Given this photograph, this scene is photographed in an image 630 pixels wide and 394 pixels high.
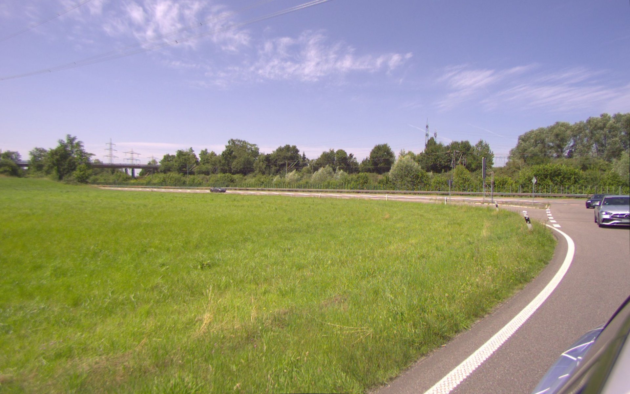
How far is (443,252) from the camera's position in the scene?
9430mm

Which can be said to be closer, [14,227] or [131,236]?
[131,236]

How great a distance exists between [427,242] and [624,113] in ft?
319

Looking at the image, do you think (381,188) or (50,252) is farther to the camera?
(381,188)

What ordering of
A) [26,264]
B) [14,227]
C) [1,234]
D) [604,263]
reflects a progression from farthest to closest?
1. [14,227]
2. [1,234]
3. [26,264]
4. [604,263]

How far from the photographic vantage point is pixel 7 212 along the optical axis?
2119 centimetres

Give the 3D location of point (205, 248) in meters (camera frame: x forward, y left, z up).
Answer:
(11.43, 3.70, -1.87)

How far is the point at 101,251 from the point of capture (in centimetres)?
1054

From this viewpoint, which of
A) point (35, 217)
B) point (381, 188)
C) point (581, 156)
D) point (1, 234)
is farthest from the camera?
point (581, 156)

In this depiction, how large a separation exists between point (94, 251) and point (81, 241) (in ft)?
7.64

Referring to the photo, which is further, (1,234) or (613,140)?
(613,140)

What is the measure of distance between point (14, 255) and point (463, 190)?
202 feet

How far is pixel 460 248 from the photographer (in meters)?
10.6

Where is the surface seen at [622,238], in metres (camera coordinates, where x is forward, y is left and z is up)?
(10.84, -10.37, -1.46)

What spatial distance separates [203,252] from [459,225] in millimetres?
13952

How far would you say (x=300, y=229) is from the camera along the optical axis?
52.7 feet

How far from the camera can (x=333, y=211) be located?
25409mm

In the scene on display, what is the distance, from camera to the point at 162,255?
10.2 m

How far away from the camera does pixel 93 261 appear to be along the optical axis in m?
9.04

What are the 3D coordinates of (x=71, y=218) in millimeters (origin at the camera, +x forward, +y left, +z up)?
(20067, 14738, -1495)

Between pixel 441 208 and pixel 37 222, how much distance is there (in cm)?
3028

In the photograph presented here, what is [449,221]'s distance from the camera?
20.3 m

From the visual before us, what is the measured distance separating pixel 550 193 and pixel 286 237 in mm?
52720
